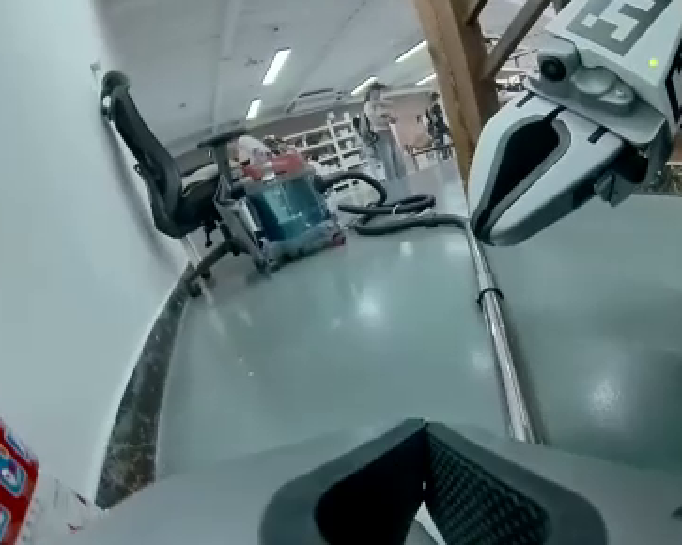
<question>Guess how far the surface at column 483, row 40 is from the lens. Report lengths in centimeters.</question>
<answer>79.8 centimetres</answer>
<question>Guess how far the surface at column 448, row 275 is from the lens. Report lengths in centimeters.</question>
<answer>62.7 centimetres</answer>
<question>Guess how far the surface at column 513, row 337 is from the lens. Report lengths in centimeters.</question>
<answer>35.8 centimetres</answer>
